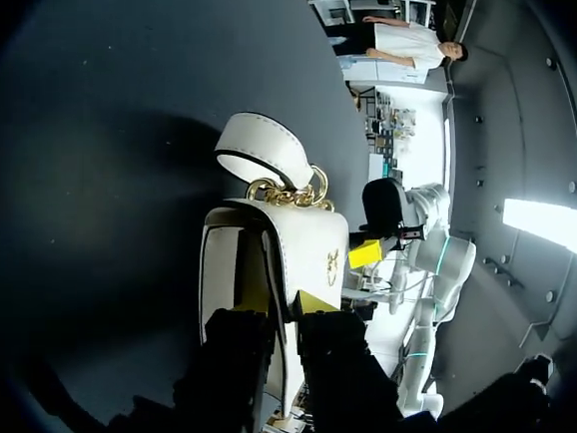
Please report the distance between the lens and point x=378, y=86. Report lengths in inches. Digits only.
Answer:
165.6
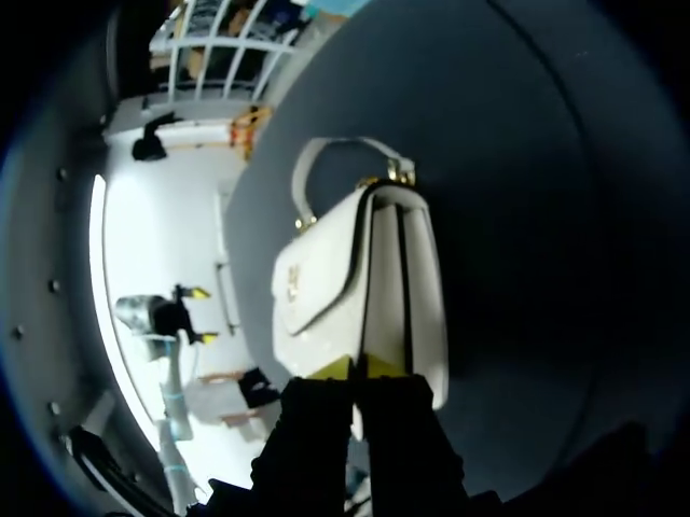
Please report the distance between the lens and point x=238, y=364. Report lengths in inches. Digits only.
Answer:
98.2
